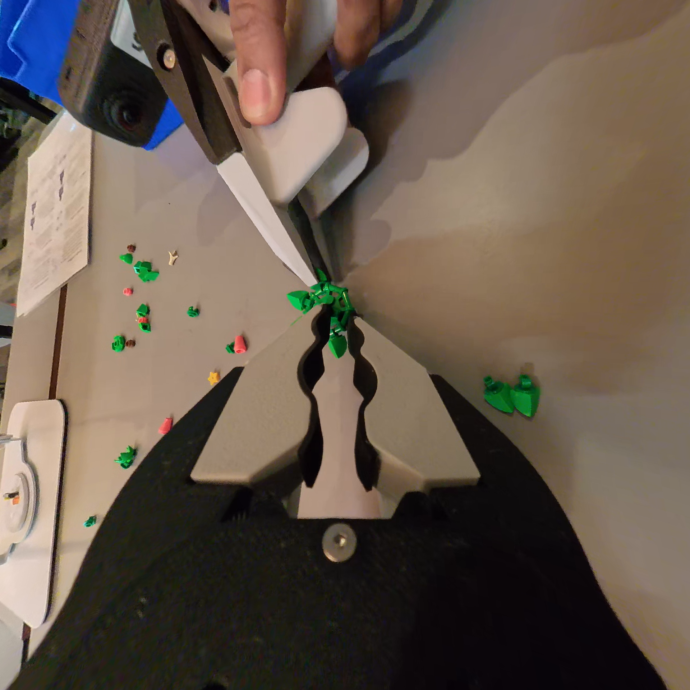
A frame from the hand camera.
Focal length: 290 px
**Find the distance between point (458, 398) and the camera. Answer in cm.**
The depth is 8.5 centimetres.

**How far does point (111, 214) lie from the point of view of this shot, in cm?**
Around 32.2 centimetres.

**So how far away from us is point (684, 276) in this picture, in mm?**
Roughly 103 millimetres from the viewpoint.

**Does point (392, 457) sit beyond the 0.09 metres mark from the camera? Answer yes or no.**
no

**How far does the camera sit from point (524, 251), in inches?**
About 5.0 inches.

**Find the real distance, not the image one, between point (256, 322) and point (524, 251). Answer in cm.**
Approximately 16.0 centimetres.

